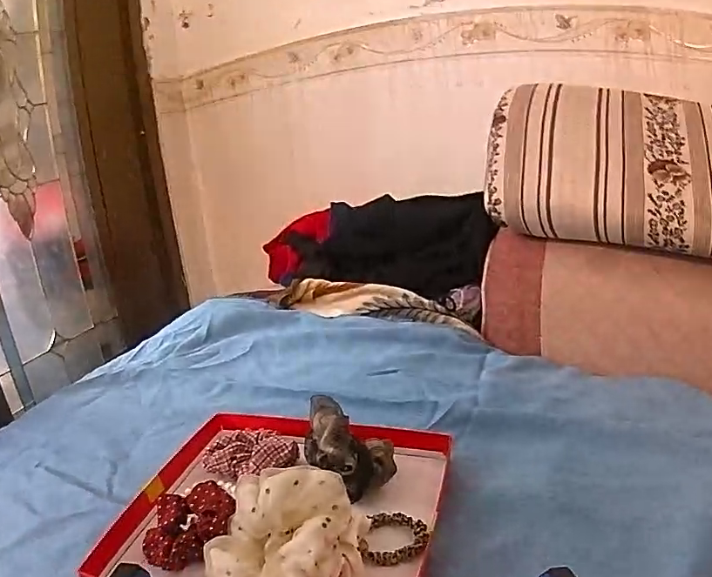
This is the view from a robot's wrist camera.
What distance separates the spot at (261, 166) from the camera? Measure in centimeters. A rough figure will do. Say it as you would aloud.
One hundred thirty-one centimetres.

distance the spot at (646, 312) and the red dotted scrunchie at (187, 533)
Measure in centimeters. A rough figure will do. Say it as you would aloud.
Sixty-five centimetres.

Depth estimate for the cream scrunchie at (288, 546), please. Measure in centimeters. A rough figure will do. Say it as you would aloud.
Thirty-three centimetres.

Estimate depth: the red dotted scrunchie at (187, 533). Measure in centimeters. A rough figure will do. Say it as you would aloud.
Thirty-seven centimetres.

